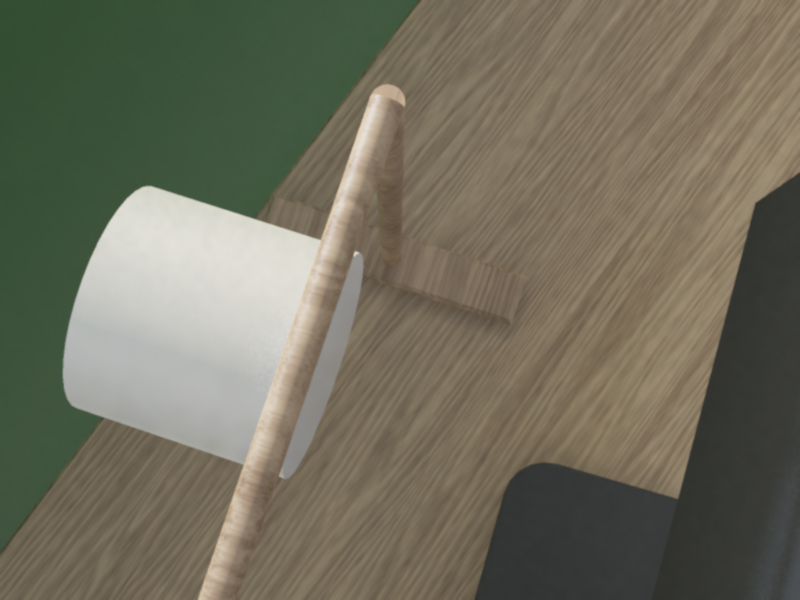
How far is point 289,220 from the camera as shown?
773mm

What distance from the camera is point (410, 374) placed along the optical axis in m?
0.777

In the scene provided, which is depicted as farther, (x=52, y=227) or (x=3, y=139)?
(x=52, y=227)

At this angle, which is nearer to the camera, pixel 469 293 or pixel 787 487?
pixel 787 487

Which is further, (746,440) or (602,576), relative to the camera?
(602,576)

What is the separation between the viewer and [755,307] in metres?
0.631

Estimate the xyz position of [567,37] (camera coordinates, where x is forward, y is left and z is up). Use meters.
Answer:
(0.801, -0.104, 0.162)

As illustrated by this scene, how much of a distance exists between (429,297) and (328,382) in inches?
10.40

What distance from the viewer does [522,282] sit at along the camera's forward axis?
77.0 cm

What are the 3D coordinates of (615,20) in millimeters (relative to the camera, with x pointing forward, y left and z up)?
(803, -134, 173)

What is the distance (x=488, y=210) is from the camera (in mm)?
788

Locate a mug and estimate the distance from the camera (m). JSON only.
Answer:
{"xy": [197, 324], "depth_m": 0.450}

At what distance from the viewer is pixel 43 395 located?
1253 millimetres

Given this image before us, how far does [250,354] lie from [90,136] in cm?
52.1

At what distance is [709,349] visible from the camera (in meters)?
0.779

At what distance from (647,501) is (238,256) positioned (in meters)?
0.383

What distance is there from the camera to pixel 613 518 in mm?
755

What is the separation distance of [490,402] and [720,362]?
15.5 centimetres
